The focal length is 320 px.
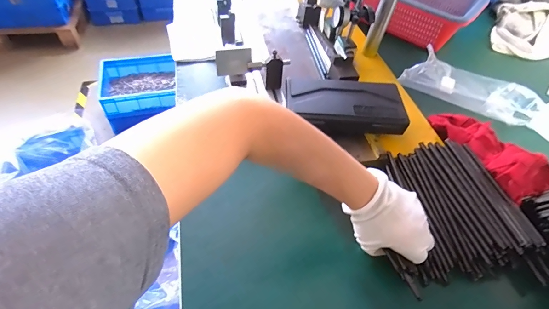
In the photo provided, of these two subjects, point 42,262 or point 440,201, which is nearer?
point 42,262

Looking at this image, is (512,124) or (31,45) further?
(31,45)

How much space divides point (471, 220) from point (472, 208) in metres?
0.016

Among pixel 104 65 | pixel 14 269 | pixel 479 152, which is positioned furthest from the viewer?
pixel 104 65

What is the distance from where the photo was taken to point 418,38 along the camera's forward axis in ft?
2.372

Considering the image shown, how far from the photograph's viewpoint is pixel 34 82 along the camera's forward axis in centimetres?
147.2

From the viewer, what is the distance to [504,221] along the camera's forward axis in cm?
41.4

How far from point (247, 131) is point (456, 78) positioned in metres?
0.618

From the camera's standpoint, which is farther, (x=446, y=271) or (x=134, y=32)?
(x=134, y=32)

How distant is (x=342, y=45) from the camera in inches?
26.29

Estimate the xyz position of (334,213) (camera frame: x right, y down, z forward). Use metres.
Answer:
(0.087, 0.085, 0.465)

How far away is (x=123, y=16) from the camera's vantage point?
1.781 metres

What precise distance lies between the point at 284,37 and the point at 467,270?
1.847ft

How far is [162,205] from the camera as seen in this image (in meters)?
0.184

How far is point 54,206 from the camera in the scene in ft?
0.463

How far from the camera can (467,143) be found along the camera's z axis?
20.71 inches

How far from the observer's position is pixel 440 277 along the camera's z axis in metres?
0.403

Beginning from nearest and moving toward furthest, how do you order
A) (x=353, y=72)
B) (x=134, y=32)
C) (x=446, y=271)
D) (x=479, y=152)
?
(x=446, y=271) < (x=479, y=152) < (x=353, y=72) < (x=134, y=32)

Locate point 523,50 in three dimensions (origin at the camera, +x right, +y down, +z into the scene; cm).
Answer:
(58.6, -24.4, 75.7)

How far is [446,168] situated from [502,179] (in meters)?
0.078

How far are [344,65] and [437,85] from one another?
22.0cm

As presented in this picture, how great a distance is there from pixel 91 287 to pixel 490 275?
45.4 centimetres

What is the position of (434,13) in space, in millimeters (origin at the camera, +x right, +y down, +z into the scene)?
(336, -297, 675)
